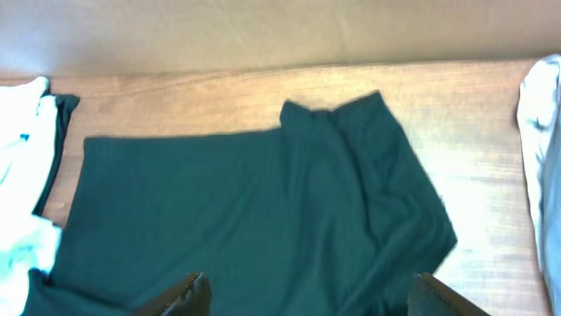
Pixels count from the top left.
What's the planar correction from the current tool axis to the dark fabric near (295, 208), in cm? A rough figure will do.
left 2 centimetres, down 15 centimetres
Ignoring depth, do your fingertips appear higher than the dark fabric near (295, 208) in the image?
no
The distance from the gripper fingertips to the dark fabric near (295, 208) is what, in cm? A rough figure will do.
roughly 33 centimetres
